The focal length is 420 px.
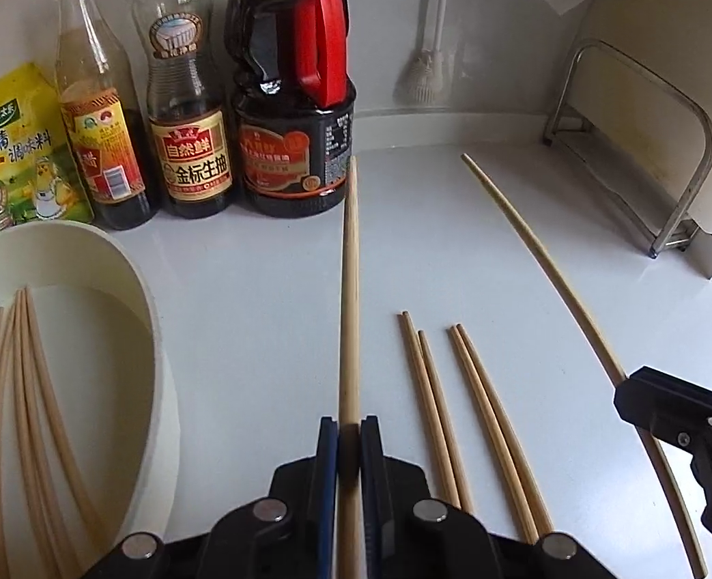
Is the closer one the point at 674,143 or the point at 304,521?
the point at 304,521

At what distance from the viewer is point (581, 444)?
23.7cm

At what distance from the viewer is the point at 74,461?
18.4 centimetres

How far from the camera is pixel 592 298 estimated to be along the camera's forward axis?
1.055ft

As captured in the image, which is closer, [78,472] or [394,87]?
[78,472]

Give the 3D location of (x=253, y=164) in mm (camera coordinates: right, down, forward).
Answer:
(-83, -103, 324)

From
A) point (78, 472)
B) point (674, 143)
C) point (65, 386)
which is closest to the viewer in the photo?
point (78, 472)

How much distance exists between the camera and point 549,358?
0.28 meters

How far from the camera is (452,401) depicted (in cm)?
25.6

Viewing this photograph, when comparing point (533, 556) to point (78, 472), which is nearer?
point (533, 556)

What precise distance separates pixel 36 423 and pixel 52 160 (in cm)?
24.5

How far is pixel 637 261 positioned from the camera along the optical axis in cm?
36.0

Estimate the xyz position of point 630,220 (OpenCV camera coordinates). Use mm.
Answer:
(315, -85, 403)

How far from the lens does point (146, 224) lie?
13.87 inches

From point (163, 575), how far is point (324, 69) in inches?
11.48

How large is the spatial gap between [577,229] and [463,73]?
206mm

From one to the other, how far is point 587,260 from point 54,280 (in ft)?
1.51

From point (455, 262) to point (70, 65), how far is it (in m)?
0.35

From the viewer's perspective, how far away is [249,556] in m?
0.06

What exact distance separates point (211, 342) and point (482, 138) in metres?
0.39

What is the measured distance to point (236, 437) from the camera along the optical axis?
9.09 inches

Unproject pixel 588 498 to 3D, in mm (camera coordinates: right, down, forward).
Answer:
(149, 129, 211)

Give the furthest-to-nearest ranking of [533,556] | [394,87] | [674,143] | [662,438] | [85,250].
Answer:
1. [394,87]
2. [674,143]
3. [85,250]
4. [662,438]
5. [533,556]
